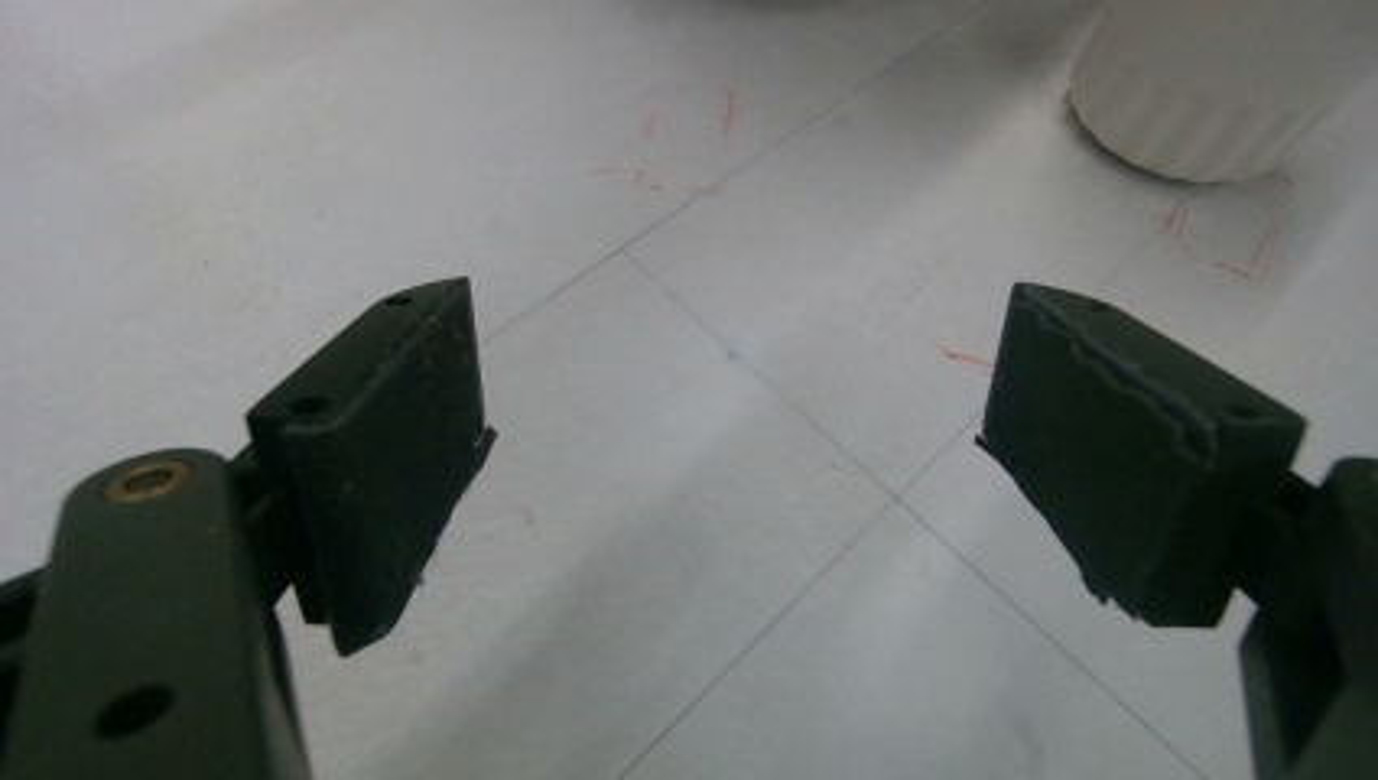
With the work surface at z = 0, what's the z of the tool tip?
roughly 0.052 m
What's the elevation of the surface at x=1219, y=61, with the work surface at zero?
roughly 0.039 m
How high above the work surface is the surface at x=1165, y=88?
roughly 0.028 m
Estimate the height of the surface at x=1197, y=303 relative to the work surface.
roughly 0.000 m
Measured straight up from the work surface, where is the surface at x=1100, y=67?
roughly 0.021 m
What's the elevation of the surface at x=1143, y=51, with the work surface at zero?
roughly 0.033 m
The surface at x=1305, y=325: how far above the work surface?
roughly 0.000 m
